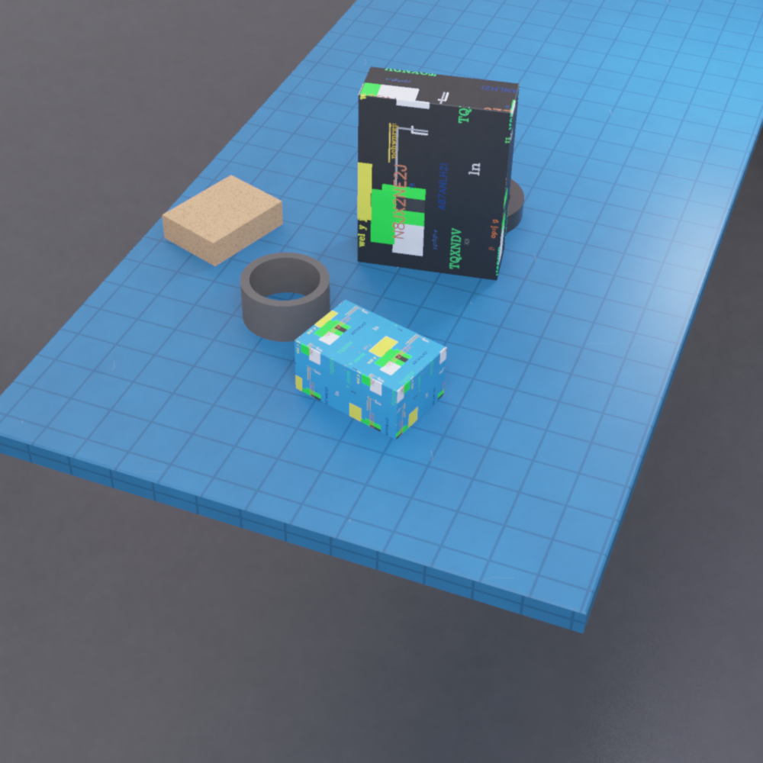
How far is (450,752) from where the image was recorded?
1983mm

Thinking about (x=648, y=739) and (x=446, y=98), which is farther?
(x=648, y=739)

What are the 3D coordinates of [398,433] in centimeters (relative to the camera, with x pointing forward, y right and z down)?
(135.5, 1.7, 5.1)

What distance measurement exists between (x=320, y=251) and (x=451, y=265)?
156 mm

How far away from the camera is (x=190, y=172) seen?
3108 millimetres

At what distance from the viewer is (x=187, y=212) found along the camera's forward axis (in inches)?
62.42

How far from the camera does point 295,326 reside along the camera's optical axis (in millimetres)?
1456

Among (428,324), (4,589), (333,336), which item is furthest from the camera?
(4,589)

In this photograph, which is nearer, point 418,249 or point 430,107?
point 430,107

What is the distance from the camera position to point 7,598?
218.2 cm

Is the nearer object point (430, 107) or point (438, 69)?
point (430, 107)

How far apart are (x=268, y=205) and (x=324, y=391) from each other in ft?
1.024

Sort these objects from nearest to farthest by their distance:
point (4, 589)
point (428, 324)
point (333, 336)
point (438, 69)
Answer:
point (333, 336) → point (428, 324) → point (438, 69) → point (4, 589)

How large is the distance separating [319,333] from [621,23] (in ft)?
2.983

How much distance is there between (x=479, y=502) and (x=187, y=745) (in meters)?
0.884

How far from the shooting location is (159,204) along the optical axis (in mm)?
3011

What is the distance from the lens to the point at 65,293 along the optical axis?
277.1cm

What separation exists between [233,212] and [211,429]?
1.083 feet

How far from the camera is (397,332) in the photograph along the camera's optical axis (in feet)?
4.528

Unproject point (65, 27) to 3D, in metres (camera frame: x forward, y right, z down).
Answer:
(3.621, -0.831, -0.931)

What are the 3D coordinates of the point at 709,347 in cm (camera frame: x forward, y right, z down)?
(267.6, 63.8, -6.6)

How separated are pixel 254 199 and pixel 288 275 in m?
0.141

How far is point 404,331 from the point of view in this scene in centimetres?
138.1
